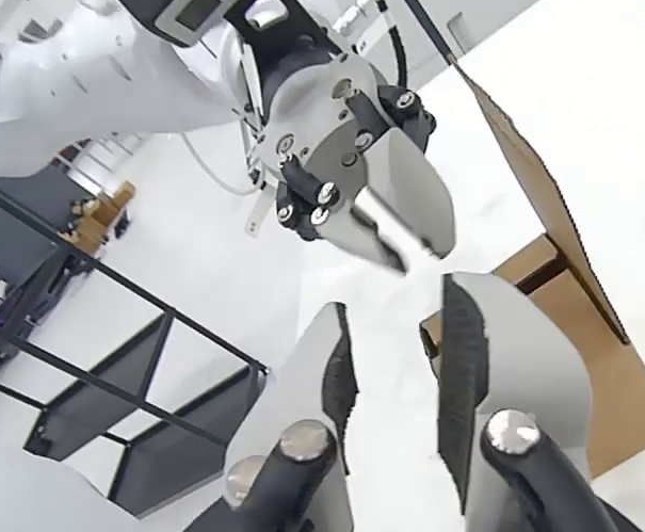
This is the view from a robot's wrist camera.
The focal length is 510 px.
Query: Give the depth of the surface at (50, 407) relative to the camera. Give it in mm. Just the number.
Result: 1837
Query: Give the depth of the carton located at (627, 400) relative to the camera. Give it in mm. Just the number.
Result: 195
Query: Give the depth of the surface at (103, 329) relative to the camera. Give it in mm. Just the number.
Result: 3506
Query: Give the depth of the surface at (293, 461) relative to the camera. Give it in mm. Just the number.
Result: 80
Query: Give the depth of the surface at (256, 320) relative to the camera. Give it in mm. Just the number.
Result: 2204
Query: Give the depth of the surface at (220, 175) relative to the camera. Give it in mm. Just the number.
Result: 3903
